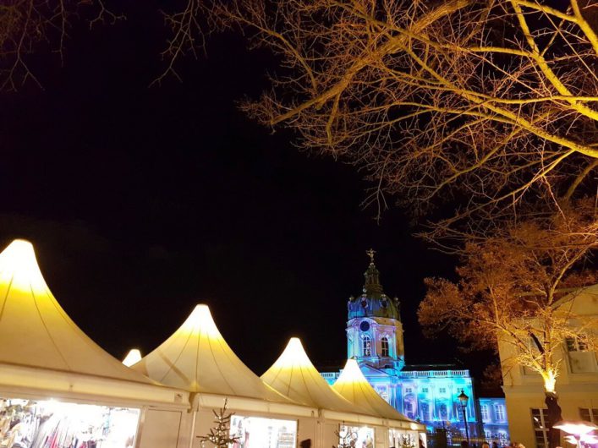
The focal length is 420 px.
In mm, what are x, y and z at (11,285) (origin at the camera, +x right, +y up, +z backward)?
(-4495, -958, -6641)

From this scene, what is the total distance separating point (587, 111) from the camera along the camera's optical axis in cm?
485

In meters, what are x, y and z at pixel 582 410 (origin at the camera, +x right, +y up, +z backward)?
(11.76, -7.74, -17.64)

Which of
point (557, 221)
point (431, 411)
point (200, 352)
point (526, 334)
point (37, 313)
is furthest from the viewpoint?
point (431, 411)

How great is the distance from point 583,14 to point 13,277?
28.0 feet

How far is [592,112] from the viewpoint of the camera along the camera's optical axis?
4.84 m

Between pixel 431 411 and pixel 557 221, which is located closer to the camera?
pixel 557 221

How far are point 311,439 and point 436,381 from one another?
1937 inches

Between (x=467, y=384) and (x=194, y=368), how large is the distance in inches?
2056

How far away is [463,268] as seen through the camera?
60.3 ft

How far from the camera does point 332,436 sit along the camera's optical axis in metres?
11.7

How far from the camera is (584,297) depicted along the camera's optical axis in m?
18.8

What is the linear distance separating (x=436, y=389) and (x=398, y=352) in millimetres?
6677

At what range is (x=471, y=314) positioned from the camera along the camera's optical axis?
58.5ft

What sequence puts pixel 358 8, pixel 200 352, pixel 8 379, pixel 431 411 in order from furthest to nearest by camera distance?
pixel 431 411 → pixel 200 352 → pixel 8 379 → pixel 358 8

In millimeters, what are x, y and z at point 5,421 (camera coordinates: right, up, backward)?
(-3921, -2638, -5676)

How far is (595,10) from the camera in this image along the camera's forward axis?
15.3 ft

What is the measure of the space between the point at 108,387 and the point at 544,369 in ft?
47.0

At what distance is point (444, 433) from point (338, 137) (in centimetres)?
2521

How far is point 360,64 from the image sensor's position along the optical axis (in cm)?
463

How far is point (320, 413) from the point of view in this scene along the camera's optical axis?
37.2ft

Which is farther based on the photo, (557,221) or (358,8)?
(557,221)
